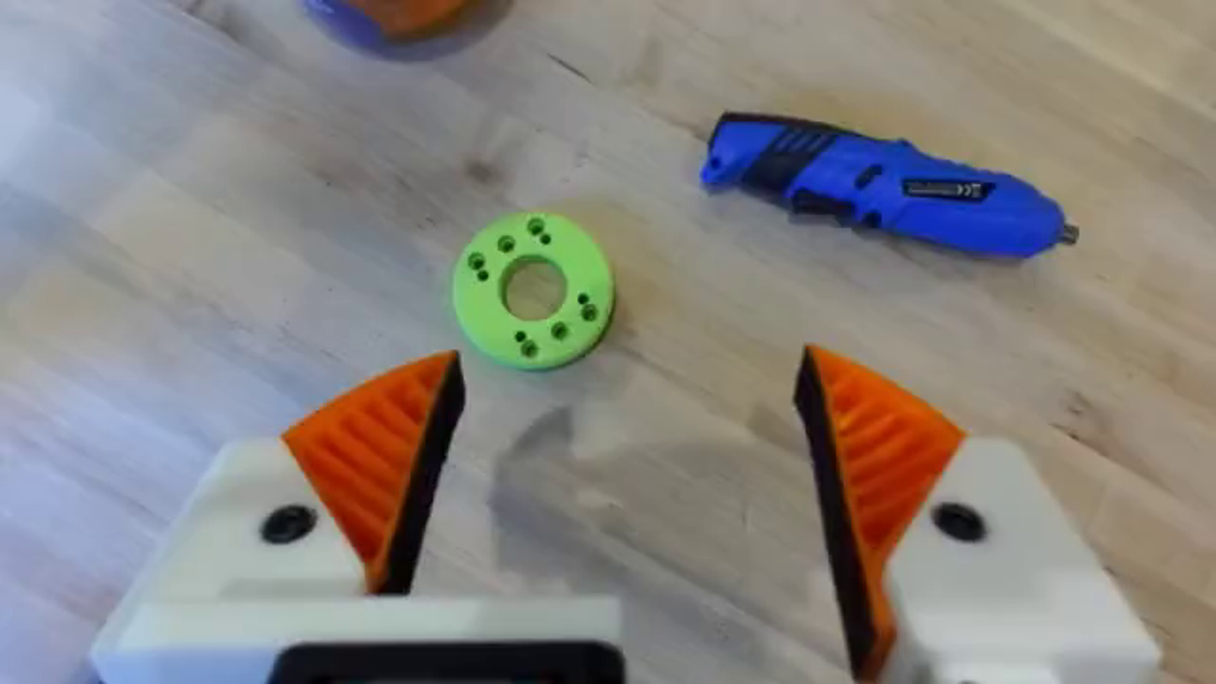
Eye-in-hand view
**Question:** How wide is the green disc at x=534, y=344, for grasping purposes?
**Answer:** 8.6 centimeters.

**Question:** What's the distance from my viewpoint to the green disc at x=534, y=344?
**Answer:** 38.3 centimeters.

